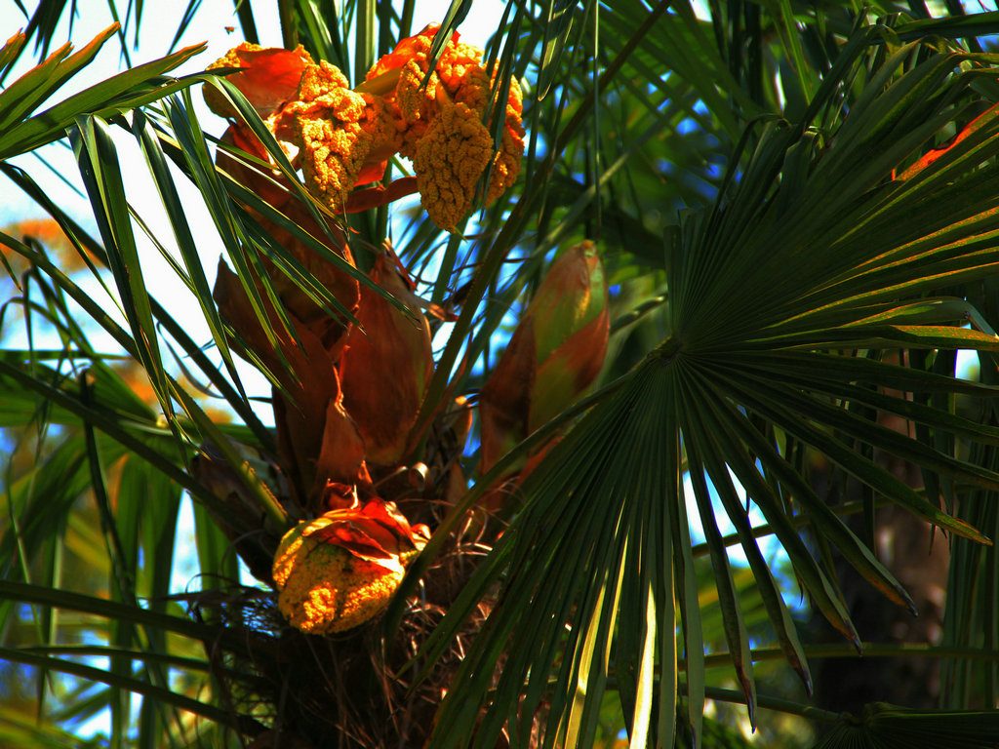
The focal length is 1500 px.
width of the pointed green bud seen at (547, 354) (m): 0.11
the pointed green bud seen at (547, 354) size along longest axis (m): 0.29
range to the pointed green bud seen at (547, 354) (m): 1.77
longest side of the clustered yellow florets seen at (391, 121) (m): 0.32
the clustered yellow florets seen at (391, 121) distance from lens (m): 1.53
